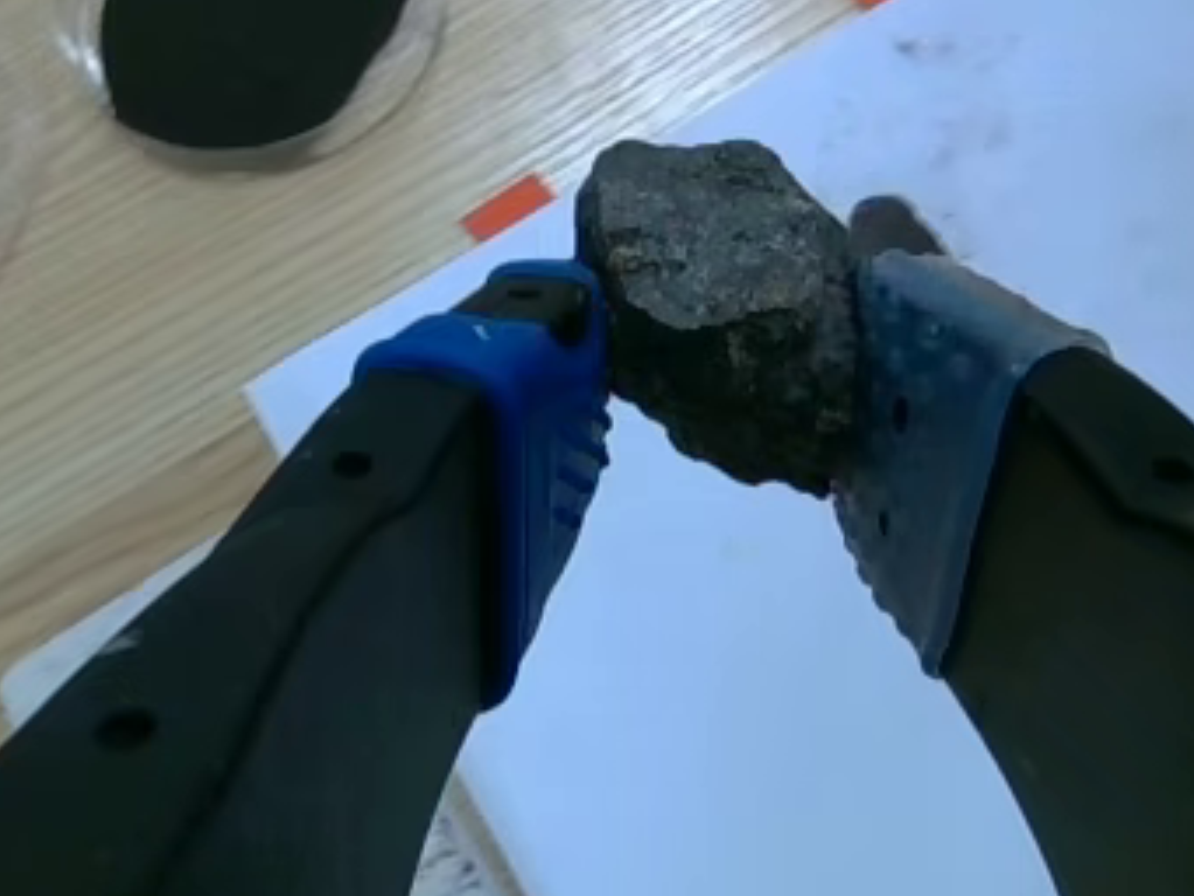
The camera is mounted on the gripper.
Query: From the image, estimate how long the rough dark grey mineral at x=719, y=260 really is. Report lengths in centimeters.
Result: Along its longest axis, the rough dark grey mineral at x=719, y=260 measures 3.6 cm.
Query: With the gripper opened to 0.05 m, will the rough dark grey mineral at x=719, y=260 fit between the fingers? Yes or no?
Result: yes
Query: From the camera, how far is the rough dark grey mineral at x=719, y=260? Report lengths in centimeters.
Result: The distance from the camera to the rough dark grey mineral at x=719, y=260 is 14.3 cm.
